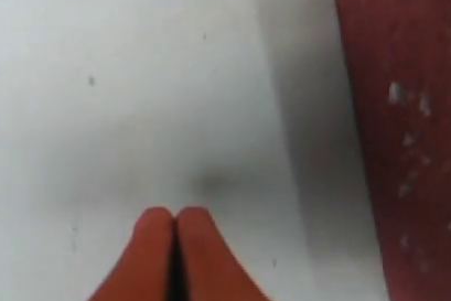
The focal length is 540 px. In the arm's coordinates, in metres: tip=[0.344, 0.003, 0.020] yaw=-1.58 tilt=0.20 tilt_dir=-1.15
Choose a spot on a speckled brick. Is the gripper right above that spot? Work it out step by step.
Speckled brick: at (427, 12)
Going straight down, the gripper lands at: (155, 194)
Gap right in the image: about 0.042 m
Gap up in the image: about 0.052 m
Image right, in the arm's axes = (cos(yaw), sin(yaw)) = (cos(-1.58), sin(-1.58)) = (-0.009, -1.000)
Image up, in the arm's axes = (-sin(yaw), cos(yaw)) = (1.000, -0.009)
Move = gap right * image right + gap up * image up = 0.042 * (-0.009, -1.000) + 0.052 * (1.000, -0.009) = (0.052, -0.042) m
Goal = tip + move = (0.344, 0.003) + (0.052, -0.042) = (0.396, -0.039) m
Length of the move = sqrt(0.052^2 + (-0.042)^2) = 0.067 m
Lined up (within 0.02 m)? 0.067 >= 0.02, so no
